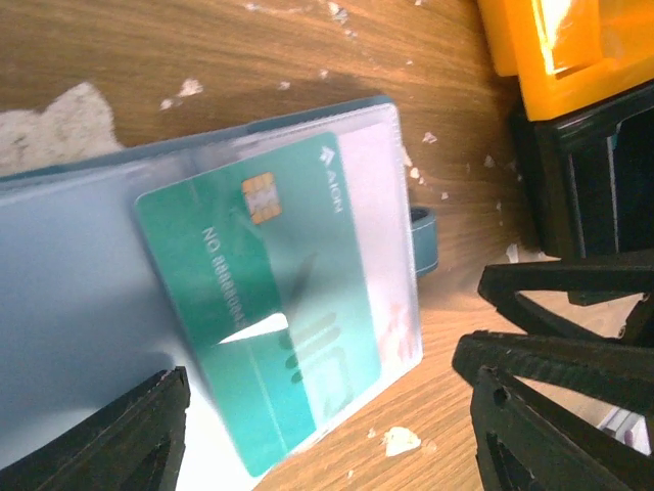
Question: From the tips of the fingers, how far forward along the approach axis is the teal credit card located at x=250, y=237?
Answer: Roughly 17 millimeters.

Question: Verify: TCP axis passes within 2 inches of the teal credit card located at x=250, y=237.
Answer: Yes.

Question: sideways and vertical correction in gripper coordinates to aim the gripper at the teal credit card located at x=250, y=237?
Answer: 19 millimeters left, then 33 millimeters up.

